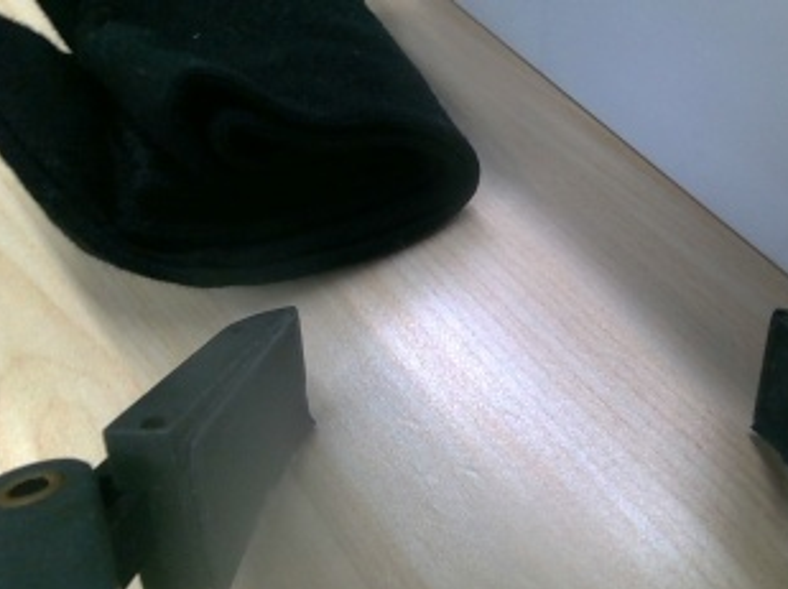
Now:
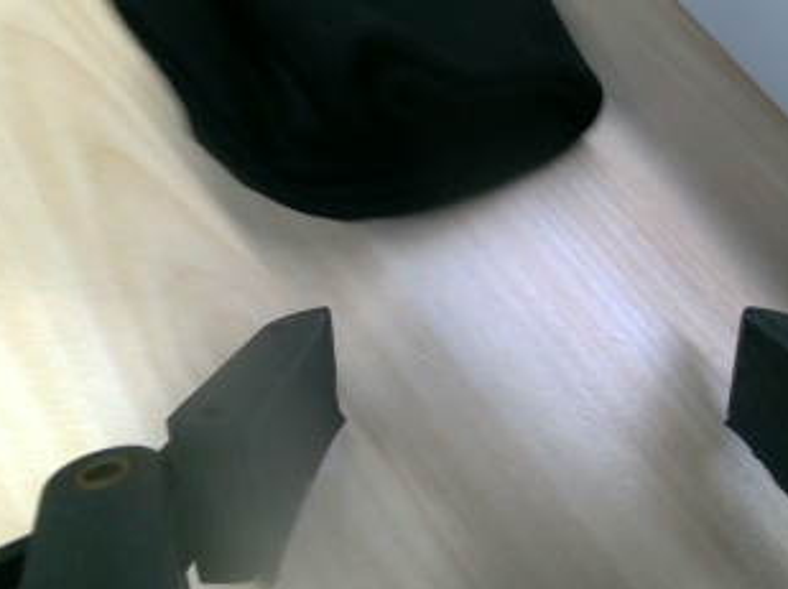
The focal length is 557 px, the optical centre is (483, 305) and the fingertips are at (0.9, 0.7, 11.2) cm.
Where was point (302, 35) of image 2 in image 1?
[132, 80]
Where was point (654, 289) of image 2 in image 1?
[548, 355]
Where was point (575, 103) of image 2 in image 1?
[447, 163]
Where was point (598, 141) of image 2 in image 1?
[485, 211]
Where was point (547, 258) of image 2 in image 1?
[429, 327]
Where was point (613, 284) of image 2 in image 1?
[502, 351]
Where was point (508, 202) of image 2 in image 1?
[389, 272]
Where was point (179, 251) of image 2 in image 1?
[24, 337]
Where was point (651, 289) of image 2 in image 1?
[545, 355]
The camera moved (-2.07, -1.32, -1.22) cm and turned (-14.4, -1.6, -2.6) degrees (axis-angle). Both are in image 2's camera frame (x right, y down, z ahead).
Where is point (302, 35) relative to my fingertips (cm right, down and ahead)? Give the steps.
Match in image 1: (132, 80)
Lens distortion: small
With the camera's turn undone = (132, 80) rotated by (14.4, 1.6, 2.6) degrees = (117, -118)
Disparity in x = 117 - 302 = -185 px
Pixels from centre = 117 - 483 = -366 px
Depth = (focal length · move right - pixels from centre · move ahead) / disparity = (557 · (-2.07) - (-366) · (-1.22)) / (-185) = (-1152.99 - 446.52) / (-185) = -1599.51 / (-185) = 8.6 cm
Right of the camera = (x - centre x) · depth / focal length = (302 - 483) · 8.6 / 557 = -2.8 cm
Down from the camera = (y - centre y) · depth / focal length = (35 - 305) · 8.6 / 557 = -4.2 cm
From the fingertips = (right, down, depth) - fingertips = (-2.8, -4.2, 8.6) - (0.9, 0.7, 11.2) = (-3.7, -4.9, -2.6) cm
Between the fingers? no
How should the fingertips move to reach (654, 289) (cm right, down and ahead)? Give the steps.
Match in image 1: (548, 355)
Lens distortion: small
With the camera's turn undone = (548, 355) rotated by (14.4, 1.6, 2.6) degrees = (565, 217)
Disparity in x = 565 - 654 = -89 px
Pixels from centre = 565 - 483 = 82 px
Depth = (focal length · move right - pixels from centre · move ahead) / disparity = (557 · (-2.07) - 82 · (-1.22)) / (-89) = (-1152.99 - (-100.04)) / (-89) = -1052.95 / (-89) = 11.8 cm
Right of the camera = (x - centre x) · depth / focal length = (654 - 483) · 11.8 / 557 = 3.6 cm
Down from the camera = (y - centre y) · depth / focal length = (289 - 305) · 11.8 / 557 = -0.3 cm
From the fingertips = (right, down, depth) - fingertips = (3.6, -0.3, 11.8) - (0.9, 0.7, 11.2) = (2.7, -1.0, 0.6) cm
Between the fingers? maybe
